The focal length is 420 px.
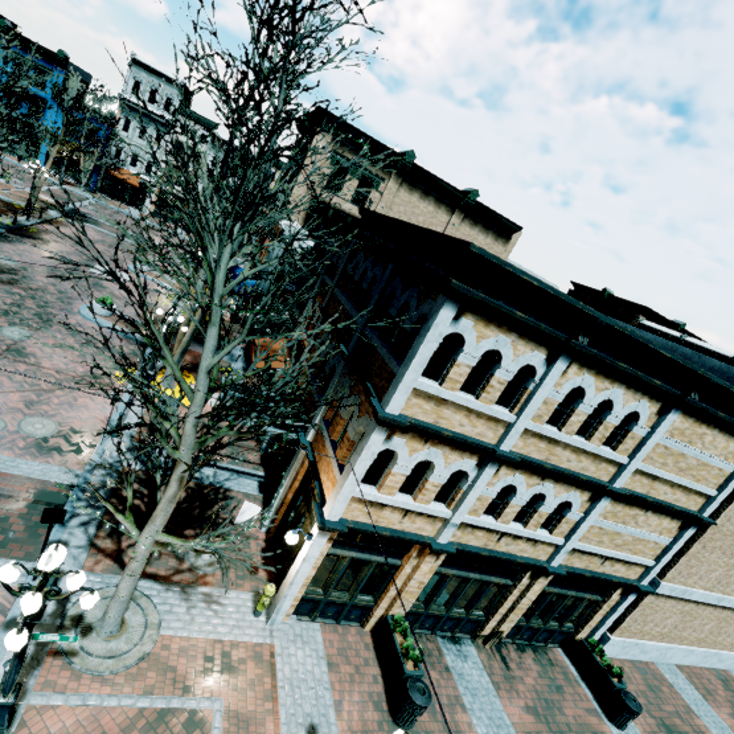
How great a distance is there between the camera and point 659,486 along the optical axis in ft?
39.3

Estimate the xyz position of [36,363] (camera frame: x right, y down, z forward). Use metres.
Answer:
(-12.03, -0.15, 14.82)

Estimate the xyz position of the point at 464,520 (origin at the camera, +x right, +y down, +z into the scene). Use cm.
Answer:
(236, 372, 1041)

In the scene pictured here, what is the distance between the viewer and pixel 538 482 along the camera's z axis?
34.9 feet

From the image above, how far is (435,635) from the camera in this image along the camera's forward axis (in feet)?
40.6

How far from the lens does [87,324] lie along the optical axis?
18996 mm

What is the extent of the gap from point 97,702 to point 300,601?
451cm

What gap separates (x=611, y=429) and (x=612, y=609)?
293 inches

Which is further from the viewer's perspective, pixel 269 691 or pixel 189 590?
pixel 189 590

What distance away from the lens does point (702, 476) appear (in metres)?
12.3

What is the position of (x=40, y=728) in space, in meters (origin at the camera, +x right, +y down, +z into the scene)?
(-5.29, 5.84, 6.62)

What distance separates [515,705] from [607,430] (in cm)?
782

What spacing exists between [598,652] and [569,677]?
3.97 ft

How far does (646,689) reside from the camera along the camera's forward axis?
14.8 m

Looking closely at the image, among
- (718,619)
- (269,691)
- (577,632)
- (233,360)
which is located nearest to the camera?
(269,691)

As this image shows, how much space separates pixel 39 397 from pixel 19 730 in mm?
9864

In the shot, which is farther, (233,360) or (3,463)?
(233,360)

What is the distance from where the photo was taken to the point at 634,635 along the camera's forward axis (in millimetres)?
15365

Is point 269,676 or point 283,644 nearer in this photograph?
point 269,676

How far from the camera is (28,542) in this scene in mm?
9154

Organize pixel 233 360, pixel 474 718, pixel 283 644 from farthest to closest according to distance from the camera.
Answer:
pixel 233 360
pixel 474 718
pixel 283 644

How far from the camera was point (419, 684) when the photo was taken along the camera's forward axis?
9613 mm

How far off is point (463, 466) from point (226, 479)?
8224 millimetres
